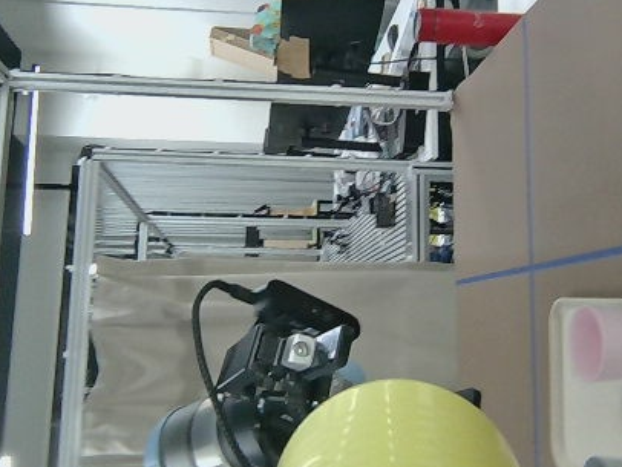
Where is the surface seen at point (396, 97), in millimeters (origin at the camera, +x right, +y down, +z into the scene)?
(177, -285, 1467)

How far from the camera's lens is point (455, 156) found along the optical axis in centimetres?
147.7

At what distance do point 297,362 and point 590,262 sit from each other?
1.768ft

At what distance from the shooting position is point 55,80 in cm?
142.2

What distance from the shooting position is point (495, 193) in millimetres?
1223

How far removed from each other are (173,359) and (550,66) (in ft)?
4.383

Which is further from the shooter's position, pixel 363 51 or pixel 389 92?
pixel 363 51

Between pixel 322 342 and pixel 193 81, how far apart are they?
3.509 ft

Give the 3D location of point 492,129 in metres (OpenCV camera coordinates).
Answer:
(0.324, -0.186, 1.248)

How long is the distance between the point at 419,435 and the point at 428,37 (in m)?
1.275

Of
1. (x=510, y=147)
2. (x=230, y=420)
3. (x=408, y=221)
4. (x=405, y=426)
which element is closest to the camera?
(x=405, y=426)

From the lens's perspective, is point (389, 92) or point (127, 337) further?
point (127, 337)

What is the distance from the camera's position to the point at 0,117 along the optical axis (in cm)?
139.9

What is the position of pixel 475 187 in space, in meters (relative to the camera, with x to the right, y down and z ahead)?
(0.315, -0.088, 1.342)

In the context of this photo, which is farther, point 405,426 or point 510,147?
point 510,147

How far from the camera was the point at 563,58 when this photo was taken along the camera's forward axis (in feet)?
3.157

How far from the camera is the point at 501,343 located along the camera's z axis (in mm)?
1182

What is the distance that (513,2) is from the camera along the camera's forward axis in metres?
1.415

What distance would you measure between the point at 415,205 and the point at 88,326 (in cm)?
98.0

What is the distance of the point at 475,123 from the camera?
1.350m

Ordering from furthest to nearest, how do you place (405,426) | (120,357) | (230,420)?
(120,357)
(230,420)
(405,426)

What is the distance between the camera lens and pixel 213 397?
486 millimetres

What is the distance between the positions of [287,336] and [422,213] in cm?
163.8
